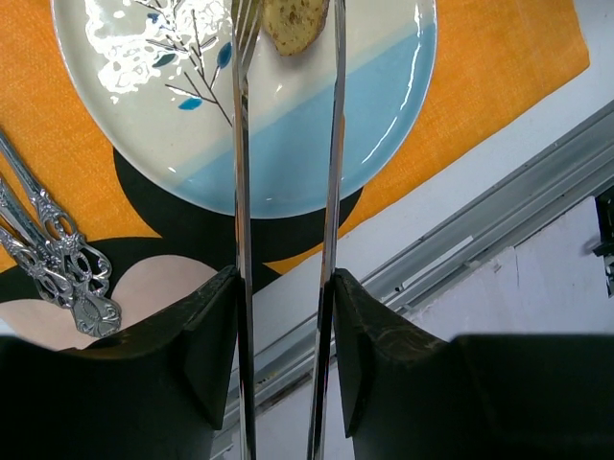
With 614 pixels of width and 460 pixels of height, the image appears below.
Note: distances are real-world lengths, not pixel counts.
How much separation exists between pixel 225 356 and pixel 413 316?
0.21 metres

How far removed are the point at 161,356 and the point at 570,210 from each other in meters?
0.36

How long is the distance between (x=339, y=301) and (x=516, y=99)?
23.8 centimetres

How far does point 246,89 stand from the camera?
0.698 ft

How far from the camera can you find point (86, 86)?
18.6 cm

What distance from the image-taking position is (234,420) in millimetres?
282

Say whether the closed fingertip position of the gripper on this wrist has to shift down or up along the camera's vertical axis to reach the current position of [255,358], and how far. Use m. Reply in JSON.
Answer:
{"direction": "down", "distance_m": 0.074}

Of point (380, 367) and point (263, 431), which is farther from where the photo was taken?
point (263, 431)

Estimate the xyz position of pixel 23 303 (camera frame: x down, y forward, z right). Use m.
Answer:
(0.040, 0.212, -0.157)

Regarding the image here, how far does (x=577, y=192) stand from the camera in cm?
32.5

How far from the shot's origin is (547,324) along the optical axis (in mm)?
355

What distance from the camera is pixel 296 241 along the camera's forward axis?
0.25m

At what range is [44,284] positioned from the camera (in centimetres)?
21.1

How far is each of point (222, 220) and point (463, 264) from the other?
20.0cm

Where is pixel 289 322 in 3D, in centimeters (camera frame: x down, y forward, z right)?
(6.4, 27.3, -0.8)

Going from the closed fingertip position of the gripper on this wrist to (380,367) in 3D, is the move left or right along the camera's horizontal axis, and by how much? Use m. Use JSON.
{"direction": "right", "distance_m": 0.020}

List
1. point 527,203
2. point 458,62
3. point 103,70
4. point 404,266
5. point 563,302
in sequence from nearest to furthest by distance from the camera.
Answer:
point 103,70, point 458,62, point 404,266, point 527,203, point 563,302

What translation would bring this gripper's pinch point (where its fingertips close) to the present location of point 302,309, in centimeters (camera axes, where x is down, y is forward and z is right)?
(3.8, 12.4, 0.7)

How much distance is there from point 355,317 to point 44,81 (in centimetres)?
19.6

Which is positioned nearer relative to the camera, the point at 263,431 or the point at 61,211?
the point at 61,211

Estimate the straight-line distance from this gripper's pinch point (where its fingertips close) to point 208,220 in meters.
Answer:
0.10

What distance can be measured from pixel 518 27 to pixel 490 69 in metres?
0.03

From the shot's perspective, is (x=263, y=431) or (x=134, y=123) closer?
(x=134, y=123)

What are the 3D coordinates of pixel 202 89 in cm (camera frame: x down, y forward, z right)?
(-7.9, 20.6, -5.3)

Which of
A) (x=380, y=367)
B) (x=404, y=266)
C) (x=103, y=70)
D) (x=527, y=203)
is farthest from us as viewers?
(x=527, y=203)

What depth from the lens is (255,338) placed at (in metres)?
0.27

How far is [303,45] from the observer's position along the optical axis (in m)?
0.20
